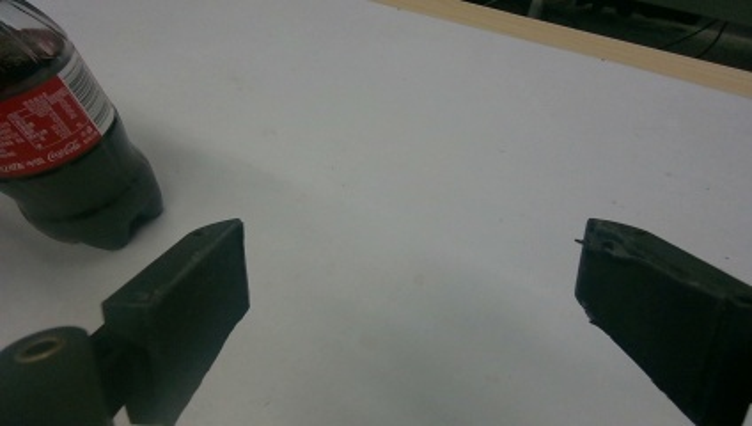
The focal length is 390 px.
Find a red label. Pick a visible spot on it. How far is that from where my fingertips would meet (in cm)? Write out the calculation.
Where the fingertips would meet: pixel (405, 235), depth ≈ 11.2 cm
Red label: pixel (48, 128), depth ≈ 16.4 cm
Forward = object depth - fingertip depth = 16.4 - 11.2 = 5.2 cm
Right of the fingertips ≈ -14.9 cm
Down from the fingertips ≈ -4.3 cm
Straight-line distance = √(forward² + right² + down²) = √(5.2² + (-14.9)² + (-4.3)²) = 16.4 cm
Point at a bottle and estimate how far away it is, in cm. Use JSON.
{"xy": [77, 174], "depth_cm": 18.1}
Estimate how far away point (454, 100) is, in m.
0.295
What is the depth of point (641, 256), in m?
0.076
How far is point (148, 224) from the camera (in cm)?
22.5
